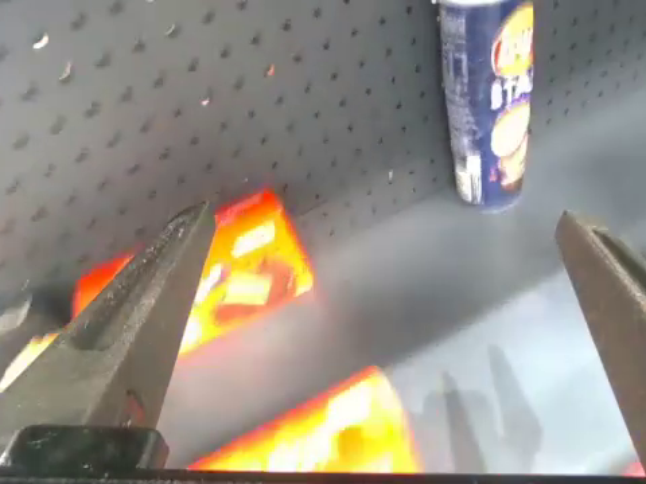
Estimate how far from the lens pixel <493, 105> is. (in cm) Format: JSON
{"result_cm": 34.9}
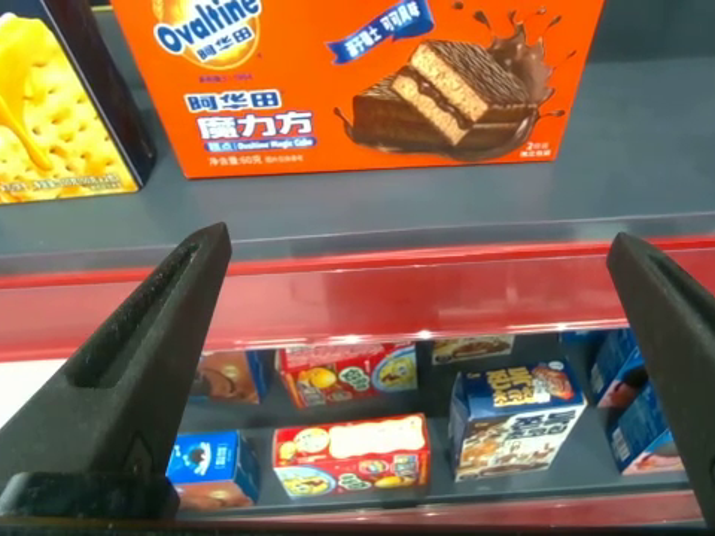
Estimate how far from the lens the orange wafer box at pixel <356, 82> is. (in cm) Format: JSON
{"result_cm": 19.9}
